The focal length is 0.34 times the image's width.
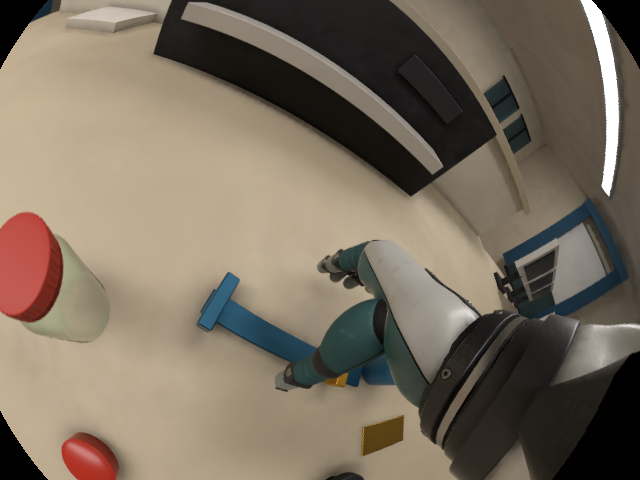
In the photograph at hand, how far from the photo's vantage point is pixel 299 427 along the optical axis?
0.183 metres

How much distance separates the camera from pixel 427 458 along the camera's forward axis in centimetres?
23.8

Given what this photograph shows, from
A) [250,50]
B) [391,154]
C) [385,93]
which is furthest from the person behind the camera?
[391,154]

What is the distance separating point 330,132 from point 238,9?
0.395 meters

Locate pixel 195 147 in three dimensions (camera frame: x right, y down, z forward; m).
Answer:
(-0.187, -0.139, 0.272)

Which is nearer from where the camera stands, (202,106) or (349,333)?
(349,333)

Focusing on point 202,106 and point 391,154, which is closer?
point 202,106

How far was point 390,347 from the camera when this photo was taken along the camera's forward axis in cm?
7.6

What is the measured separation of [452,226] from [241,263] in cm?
99.5

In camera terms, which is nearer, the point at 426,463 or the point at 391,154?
the point at 426,463

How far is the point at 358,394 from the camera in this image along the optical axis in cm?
24.6

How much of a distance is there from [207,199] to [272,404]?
0.255 m

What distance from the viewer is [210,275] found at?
21.5 centimetres

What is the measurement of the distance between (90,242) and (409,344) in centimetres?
28.2

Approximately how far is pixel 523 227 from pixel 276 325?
472.6cm

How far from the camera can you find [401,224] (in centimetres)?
54.6

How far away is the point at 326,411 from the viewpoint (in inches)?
8.28

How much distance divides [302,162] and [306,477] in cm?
50.4

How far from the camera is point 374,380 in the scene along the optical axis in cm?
24.6

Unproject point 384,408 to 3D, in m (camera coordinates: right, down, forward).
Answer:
(0.099, 0.258, 0.256)

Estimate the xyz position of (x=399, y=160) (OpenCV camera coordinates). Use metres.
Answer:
(0.232, -0.232, 0.581)

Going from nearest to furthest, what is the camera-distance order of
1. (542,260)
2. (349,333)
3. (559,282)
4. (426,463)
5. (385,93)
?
(349,333) < (426,463) < (385,93) < (542,260) < (559,282)

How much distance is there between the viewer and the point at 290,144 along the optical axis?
0.415 metres
